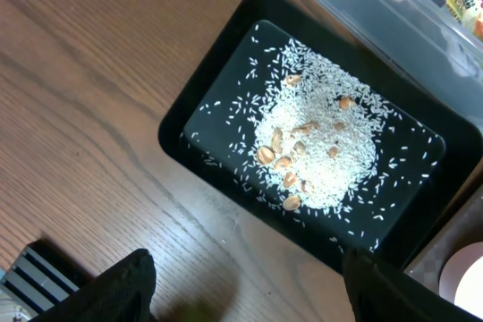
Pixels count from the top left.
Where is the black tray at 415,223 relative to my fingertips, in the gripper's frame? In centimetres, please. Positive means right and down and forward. [17.3, 11.3, 16.5]
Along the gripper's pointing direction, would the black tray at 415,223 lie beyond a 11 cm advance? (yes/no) yes
